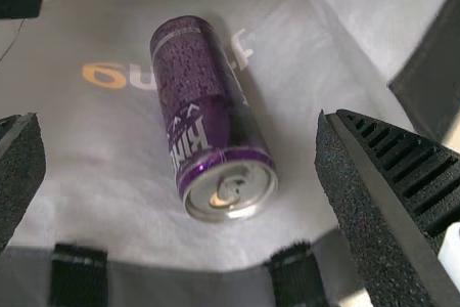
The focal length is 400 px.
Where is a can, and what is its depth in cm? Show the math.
Pixel: (205, 108)
Edges: (164, 127), (249, 109)
Size in the image = √((249 - 164)² + (127 - 109)²) = 87 px
Real size ≈ 5.2 cm
Distance = focal length · real size / size in the image = 400 · 5.2 / 87 = 23.9 cm
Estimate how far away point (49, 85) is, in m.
0.312
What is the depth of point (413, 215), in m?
0.073
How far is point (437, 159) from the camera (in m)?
0.085
